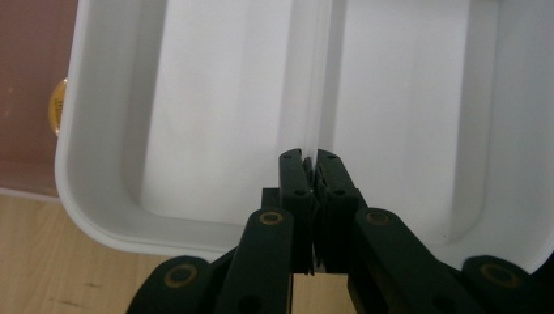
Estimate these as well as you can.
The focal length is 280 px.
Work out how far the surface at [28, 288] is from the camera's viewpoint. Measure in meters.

It's roughly 0.266 m from the lens.

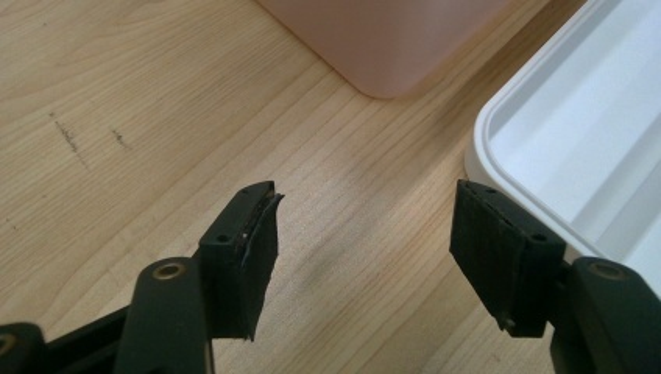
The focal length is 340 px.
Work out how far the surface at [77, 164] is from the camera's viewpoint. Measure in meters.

It's roughly 0.173 m from the lens.

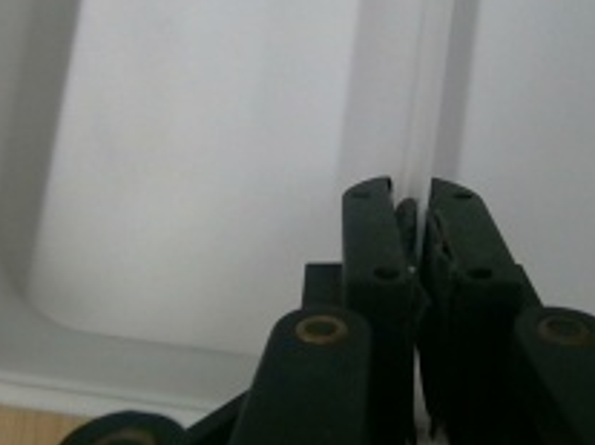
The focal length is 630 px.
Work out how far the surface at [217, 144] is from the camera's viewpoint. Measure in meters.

It's roughly 0.167 m from the lens.

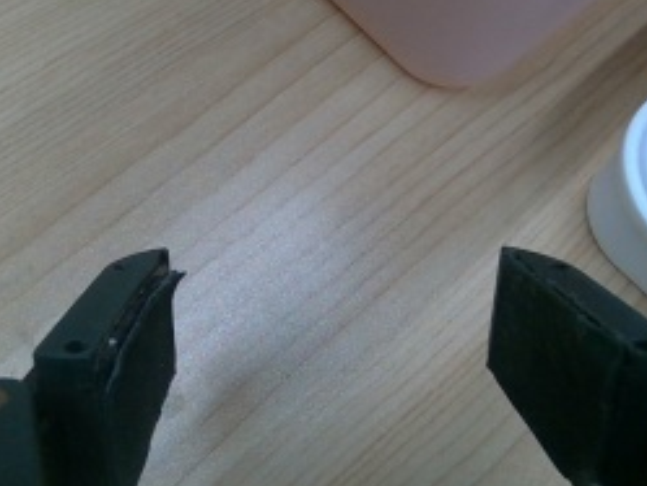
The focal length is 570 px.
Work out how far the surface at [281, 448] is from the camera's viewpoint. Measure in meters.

It's roughly 0.139 m from the lens.

